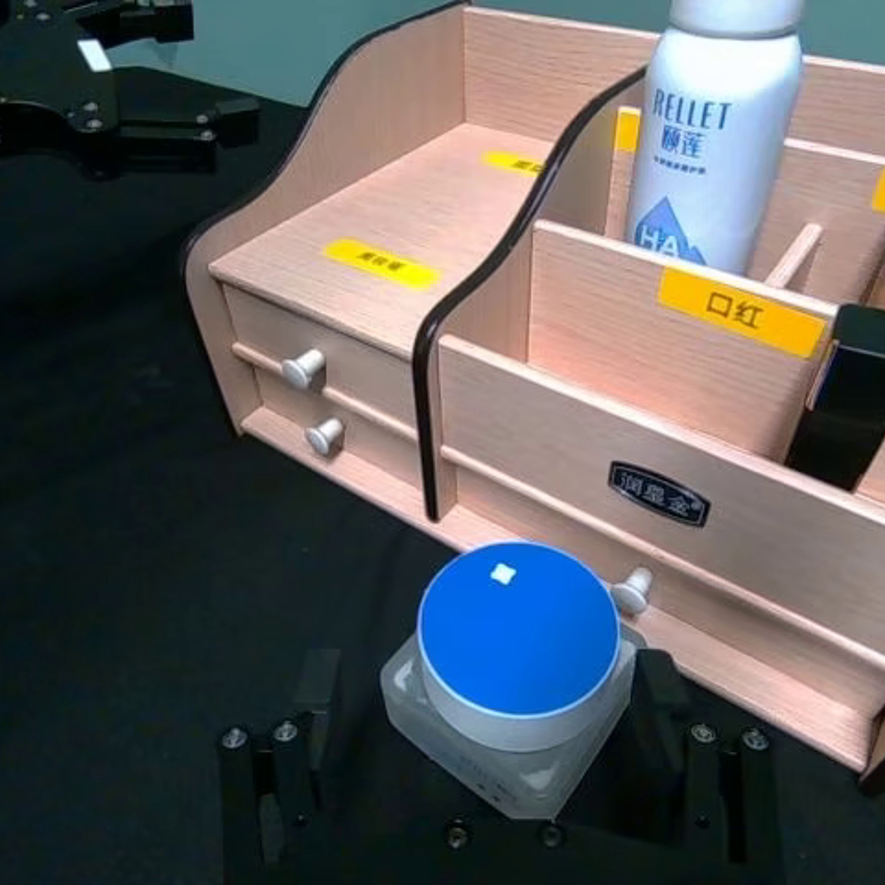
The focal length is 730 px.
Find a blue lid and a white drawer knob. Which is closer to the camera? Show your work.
Blue lid: pixel (519, 622), depth ~ 19.2 cm
White drawer knob: pixel (301, 369), depth ~ 26.7 cm
Compare the depths: 19.2 < 26.7
Answer: blue lid
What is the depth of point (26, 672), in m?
0.248
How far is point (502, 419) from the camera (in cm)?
22.9
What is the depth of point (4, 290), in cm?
43.0
